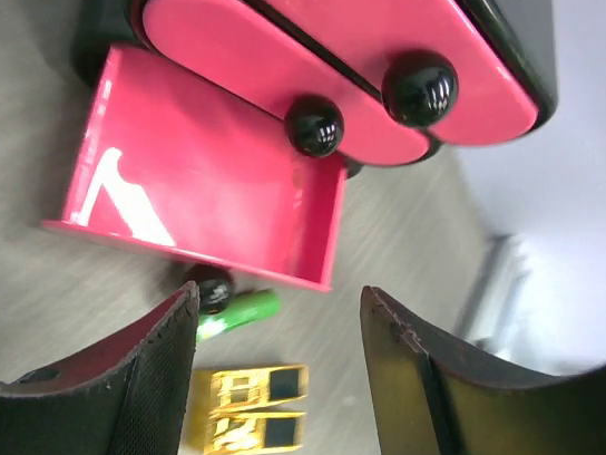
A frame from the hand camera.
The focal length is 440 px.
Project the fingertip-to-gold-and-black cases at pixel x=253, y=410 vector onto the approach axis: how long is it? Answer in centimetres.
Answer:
1.0 cm
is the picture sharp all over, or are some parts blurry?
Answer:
some parts are blurry, especially the background on the right side.
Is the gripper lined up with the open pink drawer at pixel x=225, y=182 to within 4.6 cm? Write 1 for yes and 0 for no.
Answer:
0
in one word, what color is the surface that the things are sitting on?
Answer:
gray
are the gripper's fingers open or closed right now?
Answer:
the gripper is open, with a clear gap between its two fingers.
